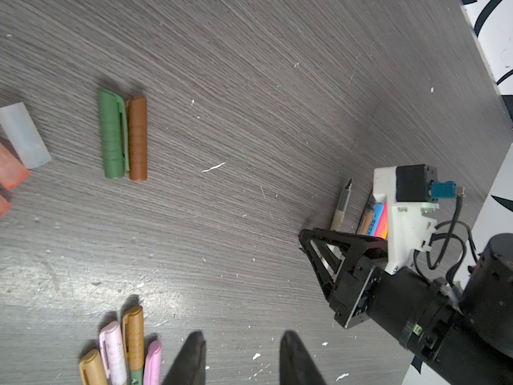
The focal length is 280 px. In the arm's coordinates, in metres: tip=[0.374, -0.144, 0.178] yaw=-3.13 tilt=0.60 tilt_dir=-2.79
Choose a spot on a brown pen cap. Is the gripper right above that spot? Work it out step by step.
Brown pen cap: at (90, 365)
Spot straight below the gripper: (126, 206)
Gap right in the image ≈ -0.042 m
Gap up in the image ≈ -0.121 m
Image right, in the arm's axes = (cos(yaw), sin(yaw)) = (cos(-3.13), sin(-3.13)) = (-1.000, -0.012)
Image up, in the arm's axes = (-sin(yaw), cos(yaw)) = (0.012, -1.000)
Move = gap right · image right + gap up · image up = -0.042 · (-1.000, -0.012) + (-0.121) · (0.012, -1.000) = (0.041, 0.122) m
New position = tip + move = (0.374, -0.144) + (0.041, 0.122) = (0.415, -0.022) m
Distance to move = √(0.041² + 0.122²) = 0.129 m
Lined up (within 0.02 m)? 0.129 ≥ 0.02, so no
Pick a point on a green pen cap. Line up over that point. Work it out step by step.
Green pen cap: at (110, 102)
Spot straight below the gripper: (126, 206)
Gap right in the image ≈ -0.006 m
Gap up in the image ≈ 0.074 m
Image right, in the arm's axes = (cos(yaw), sin(yaw)) = (cos(-3.13), sin(-3.13)) = (-1.000, -0.012)
Image up, in the arm's axes = (-sin(yaw), cos(yaw)) = (0.012, -1.000)
Move = gap right · image right + gap up · image up = -0.006 · (-1.000, -0.012) + 0.074 · (0.012, -1.000) = (0.007, -0.074) m
New position = tip + move = (0.374, -0.144) + (0.007, -0.074) = (0.381, -0.218) m
Distance to move = √(0.007² + (-0.074)²) = 0.074 m
Lined up before moving (within 0.02 m)? 0.074 ≥ 0.02, so no
